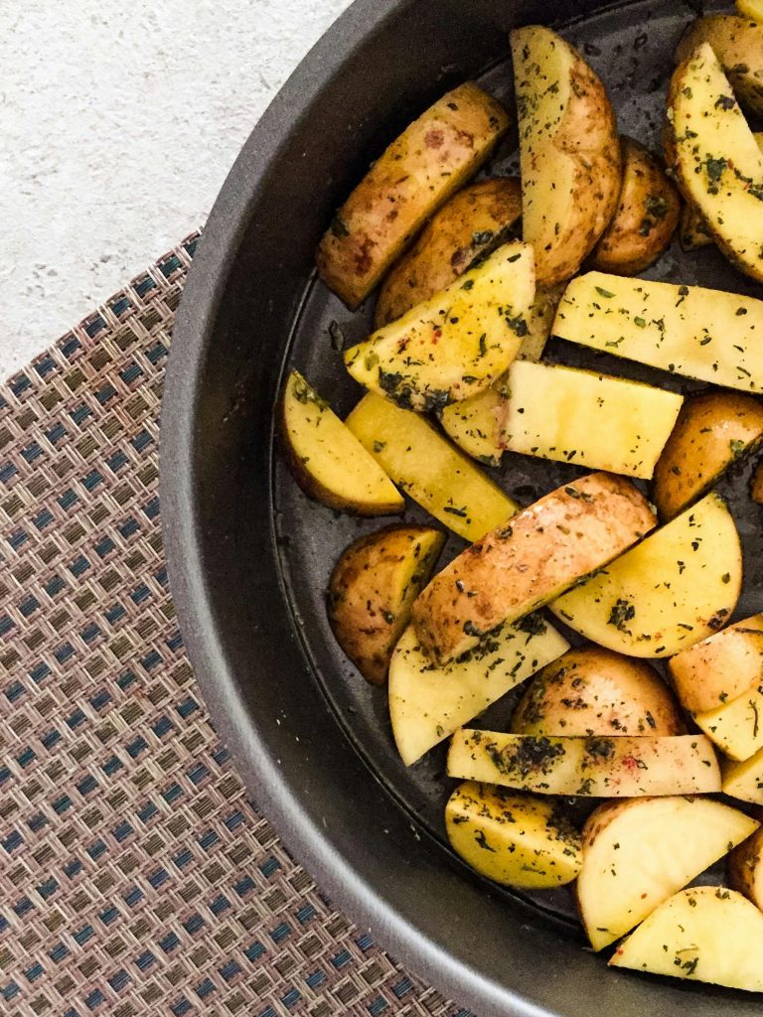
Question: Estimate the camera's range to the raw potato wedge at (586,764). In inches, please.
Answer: 14.6

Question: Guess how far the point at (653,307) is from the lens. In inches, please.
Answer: 14.4

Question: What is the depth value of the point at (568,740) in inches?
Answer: 14.6

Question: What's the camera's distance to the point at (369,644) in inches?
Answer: 14.9

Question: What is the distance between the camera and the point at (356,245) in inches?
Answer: 14.5

